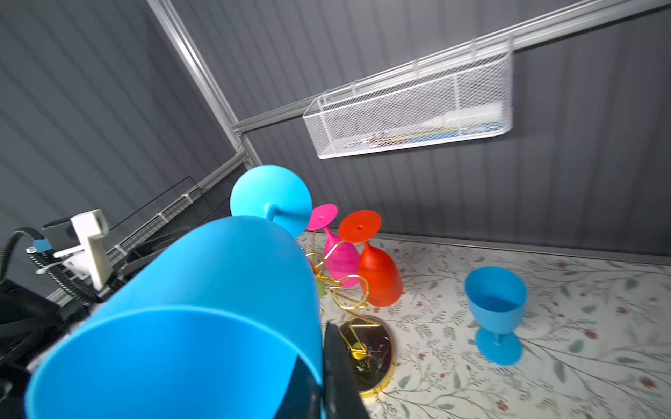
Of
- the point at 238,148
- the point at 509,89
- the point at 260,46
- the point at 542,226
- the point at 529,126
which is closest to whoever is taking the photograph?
the point at 509,89

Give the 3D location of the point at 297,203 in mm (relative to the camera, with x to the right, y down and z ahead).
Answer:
(-24, -1, 221)

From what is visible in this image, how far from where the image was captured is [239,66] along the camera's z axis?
0.72 metres

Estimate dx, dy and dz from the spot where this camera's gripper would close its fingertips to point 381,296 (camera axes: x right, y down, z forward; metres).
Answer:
(0.110, 0.112, 0.345)

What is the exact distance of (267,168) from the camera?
218 mm

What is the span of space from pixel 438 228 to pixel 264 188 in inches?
25.53

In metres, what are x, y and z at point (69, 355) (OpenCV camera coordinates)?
(-0.075, 0.042, 0.069)

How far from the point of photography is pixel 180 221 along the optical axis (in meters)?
0.75

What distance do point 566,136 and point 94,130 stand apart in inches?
41.35

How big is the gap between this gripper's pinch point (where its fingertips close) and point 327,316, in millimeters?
614

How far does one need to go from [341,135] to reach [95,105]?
2.069 feet

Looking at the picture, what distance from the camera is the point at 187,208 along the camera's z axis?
761mm

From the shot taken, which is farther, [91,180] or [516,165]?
[91,180]

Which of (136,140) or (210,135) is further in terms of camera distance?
(210,135)

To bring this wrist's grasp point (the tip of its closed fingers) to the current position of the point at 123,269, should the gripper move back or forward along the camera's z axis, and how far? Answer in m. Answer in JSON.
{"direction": "forward", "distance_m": 0.181}

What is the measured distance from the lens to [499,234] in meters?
0.62

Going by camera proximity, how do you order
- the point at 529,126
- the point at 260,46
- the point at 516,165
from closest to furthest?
the point at 529,126
the point at 516,165
the point at 260,46

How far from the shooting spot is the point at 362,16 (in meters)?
0.48

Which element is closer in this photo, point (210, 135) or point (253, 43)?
point (253, 43)

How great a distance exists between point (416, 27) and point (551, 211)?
0.48 metres

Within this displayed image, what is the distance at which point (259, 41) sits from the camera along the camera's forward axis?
63.2cm

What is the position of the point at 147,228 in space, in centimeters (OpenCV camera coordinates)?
(-50.0, 6.5, 67.2)

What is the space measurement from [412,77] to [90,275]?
1.956ft

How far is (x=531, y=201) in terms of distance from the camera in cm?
53.6

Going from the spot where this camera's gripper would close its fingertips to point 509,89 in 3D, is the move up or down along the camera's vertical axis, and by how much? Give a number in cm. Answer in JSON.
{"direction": "up", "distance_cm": 21.2}

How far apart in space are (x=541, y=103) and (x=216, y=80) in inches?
34.49

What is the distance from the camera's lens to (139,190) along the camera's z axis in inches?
26.47
